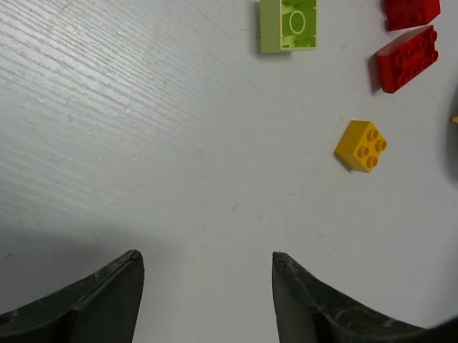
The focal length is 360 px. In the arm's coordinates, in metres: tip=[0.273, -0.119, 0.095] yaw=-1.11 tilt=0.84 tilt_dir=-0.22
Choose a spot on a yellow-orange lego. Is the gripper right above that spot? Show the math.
Yellow-orange lego: at (361, 146)
Going straight down, the gripper lands at: (131, 217)
Gap right in the picture ≈ 0.184 m
Gap up in the picture ≈ 0.037 m
Picture right, in the arm's axes = (cos(yaw), sin(yaw)) = (cos(-1.11), sin(-1.11)) = (0.445, -0.896)
Picture up, in the arm's axes = (-sin(yaw), cos(yaw)) = (0.896, 0.445)
Move = gap right × picture right + gap up × picture up = 0.184 × (0.445, -0.896) + 0.037 × (0.896, 0.445) = (0.115, -0.148) m
Goal = tip + move = (0.273, -0.119) + (0.115, -0.148) = (0.388, -0.267) m
Distance to move = √(0.115² + (-0.148)²) = 0.187 m
Lined up (within 0.02 m)? 0.187 ≥ 0.02, so no
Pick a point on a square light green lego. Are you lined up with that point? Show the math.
Square light green lego: at (286, 20)
Going straight down, the gripper lands at: (131, 217)
Gap right in the picture ≈ 0.096 m
Gap up in the picture ≈ 0.117 m
Picture right, in the arm's axes = (cos(yaw), sin(yaw)) = (cos(-1.11), sin(-1.11)) = (0.445, -0.896)
Picture up, in the arm's axes = (-sin(yaw), cos(yaw)) = (0.896, 0.445)
Move = gap right × picture right + gap up × picture up = 0.096 × (0.445, -0.896) + 0.117 × (0.896, 0.445) = (0.148, -0.034) m
Goal = tip + move = (0.273, -0.119) + (0.148, -0.034) = (0.421, -0.153) m
Distance to move = √(0.148² + (-0.034)²) = 0.152 m
Lined up (within 0.02 m)? 0.152 ≥ 0.02, so no
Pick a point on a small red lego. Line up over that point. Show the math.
Small red lego: at (411, 53)
Going straight down, the gripper lands at: (131, 217)
Gap right in the picture ≈ 0.231 m
Gap up in the picture ≈ 0.111 m
Picture right, in the arm's axes = (cos(yaw), sin(yaw)) = (cos(-1.11), sin(-1.11)) = (0.445, -0.896)
Picture up, in the arm's axes = (-sin(yaw), cos(yaw)) = (0.896, 0.445)
Move = gap right × picture right + gap up × picture up = 0.231 × (0.445, -0.896) + 0.111 × (0.896, 0.445) = (0.202, -0.158) m
Goal = tip + move = (0.273, -0.119) + (0.202, -0.158) = (0.475, -0.277) m
Distance to move = √(0.202² + (-0.158)²) = 0.256 m
Lined up to begin with (within 0.02 m)? 0.256 ≥ 0.02, so no
